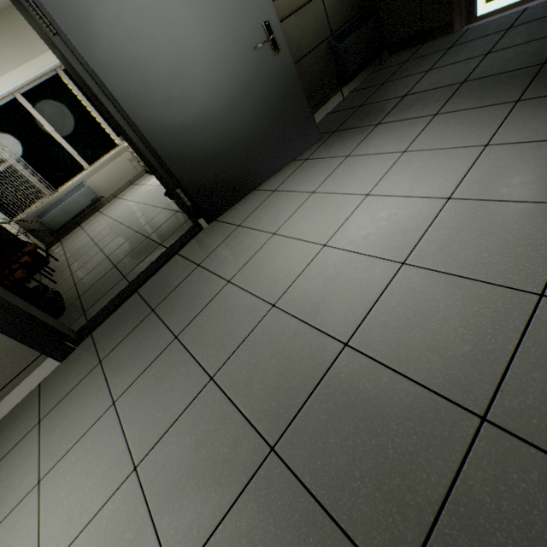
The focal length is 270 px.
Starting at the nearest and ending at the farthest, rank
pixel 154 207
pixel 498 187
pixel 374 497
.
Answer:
pixel 374 497 < pixel 498 187 < pixel 154 207

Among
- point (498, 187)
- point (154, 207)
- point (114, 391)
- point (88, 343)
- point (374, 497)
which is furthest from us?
point (154, 207)

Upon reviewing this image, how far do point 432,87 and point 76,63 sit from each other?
2.89 m

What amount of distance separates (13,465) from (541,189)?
325 centimetres

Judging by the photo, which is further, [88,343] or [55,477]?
[88,343]

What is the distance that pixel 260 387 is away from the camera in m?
1.24

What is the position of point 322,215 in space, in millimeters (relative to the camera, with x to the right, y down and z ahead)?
(348, -408, 1935)

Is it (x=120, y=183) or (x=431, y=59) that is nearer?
(x=431, y=59)

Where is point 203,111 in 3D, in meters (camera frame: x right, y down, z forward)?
(-0.58, -1.34, 2.26)

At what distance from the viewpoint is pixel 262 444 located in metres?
1.07

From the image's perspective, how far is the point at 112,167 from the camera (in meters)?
6.31

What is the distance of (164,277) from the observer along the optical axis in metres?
2.44

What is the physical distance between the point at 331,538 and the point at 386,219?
4.73 ft

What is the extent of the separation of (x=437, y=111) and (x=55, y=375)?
12.1 feet

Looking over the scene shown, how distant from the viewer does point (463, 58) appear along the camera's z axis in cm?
261

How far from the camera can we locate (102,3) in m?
1.76

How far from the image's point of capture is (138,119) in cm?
209

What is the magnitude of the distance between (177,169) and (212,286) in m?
1.13

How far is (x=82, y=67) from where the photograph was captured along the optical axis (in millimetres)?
1906

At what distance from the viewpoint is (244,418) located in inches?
46.3

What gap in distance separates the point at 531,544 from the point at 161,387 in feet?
4.97

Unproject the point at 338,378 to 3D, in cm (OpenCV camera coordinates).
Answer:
(26, 42, 110)

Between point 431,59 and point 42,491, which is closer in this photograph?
point 42,491
